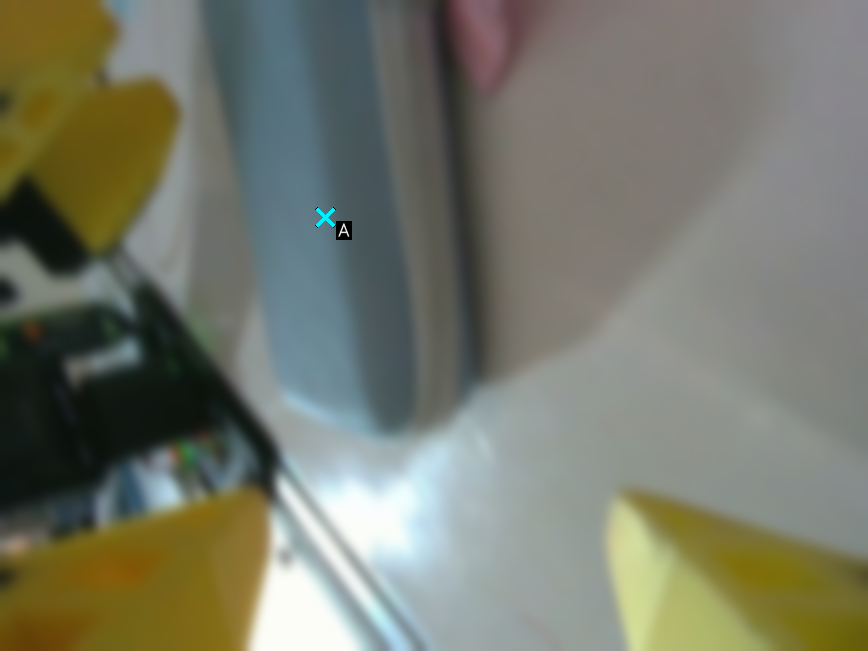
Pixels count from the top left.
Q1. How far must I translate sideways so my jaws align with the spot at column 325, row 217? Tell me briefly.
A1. Looks like 0.031 m to the left.

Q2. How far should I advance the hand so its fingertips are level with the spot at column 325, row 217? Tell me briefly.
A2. Approximately 0.073 m.

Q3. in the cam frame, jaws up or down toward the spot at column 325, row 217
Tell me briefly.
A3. Move the hand up.

